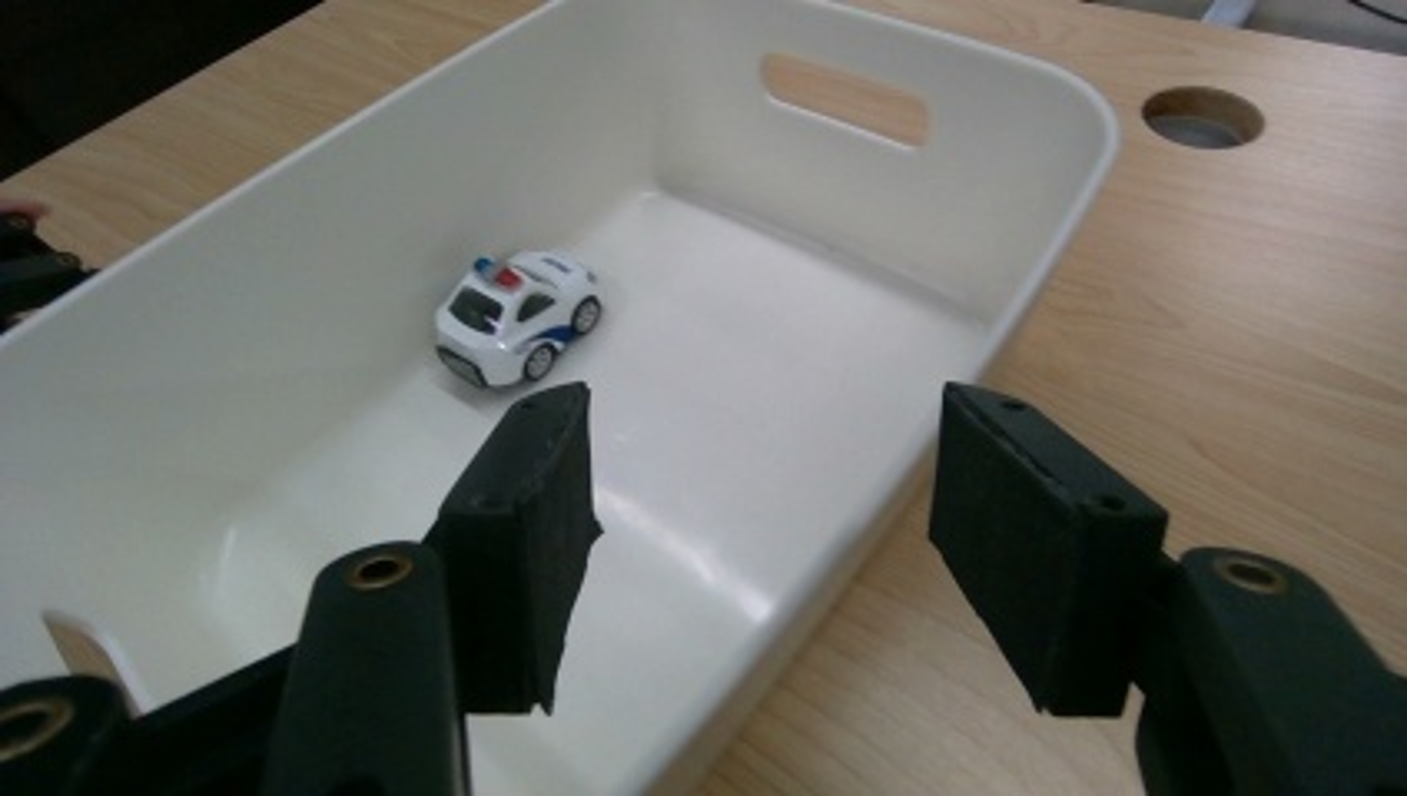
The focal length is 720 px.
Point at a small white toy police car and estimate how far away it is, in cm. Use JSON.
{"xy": [519, 306], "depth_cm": 25.7}
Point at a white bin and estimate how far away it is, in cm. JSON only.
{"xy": [240, 422], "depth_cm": 23.8}
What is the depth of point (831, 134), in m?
0.267
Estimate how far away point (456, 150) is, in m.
0.258
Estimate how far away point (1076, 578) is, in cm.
7.0
